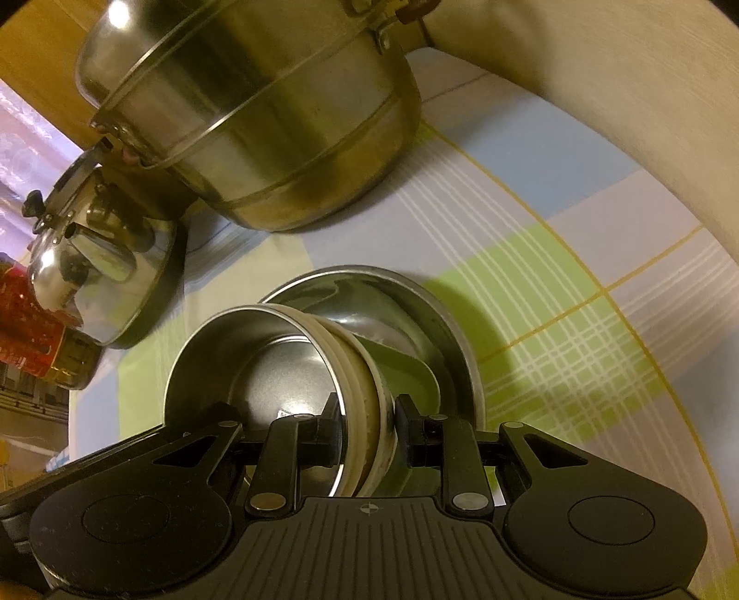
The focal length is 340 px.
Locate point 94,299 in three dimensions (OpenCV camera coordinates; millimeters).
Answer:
(-344, -21, 335)

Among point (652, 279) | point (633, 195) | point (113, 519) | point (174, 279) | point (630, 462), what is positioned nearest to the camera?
point (113, 519)

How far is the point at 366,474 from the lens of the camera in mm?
118

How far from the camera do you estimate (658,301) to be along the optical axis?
170 mm

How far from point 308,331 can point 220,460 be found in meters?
0.062

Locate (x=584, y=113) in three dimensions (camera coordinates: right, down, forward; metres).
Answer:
(0.214, -0.200, 0.244)

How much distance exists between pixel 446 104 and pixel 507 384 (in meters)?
0.307

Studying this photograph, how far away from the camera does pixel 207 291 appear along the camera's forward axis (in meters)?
0.368

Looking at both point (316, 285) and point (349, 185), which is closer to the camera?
point (316, 285)

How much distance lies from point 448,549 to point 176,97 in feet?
0.888

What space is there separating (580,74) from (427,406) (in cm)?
31.9

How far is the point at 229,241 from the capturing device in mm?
387

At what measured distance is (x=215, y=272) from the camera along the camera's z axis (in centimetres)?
37.4

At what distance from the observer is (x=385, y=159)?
0.280 metres

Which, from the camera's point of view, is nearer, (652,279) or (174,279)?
(652,279)

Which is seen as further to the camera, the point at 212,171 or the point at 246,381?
the point at 212,171

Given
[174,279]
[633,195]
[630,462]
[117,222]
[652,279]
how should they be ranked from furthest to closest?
1. [174,279]
2. [117,222]
3. [633,195]
4. [652,279]
5. [630,462]

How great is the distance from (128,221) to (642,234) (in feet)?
1.706

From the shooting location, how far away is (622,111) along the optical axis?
0.193 meters

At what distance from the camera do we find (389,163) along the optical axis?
11.37 inches

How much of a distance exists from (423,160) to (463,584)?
33.0 centimetres

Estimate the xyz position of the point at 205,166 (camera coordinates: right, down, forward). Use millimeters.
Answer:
(-133, -124, 243)

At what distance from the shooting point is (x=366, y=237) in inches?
11.59
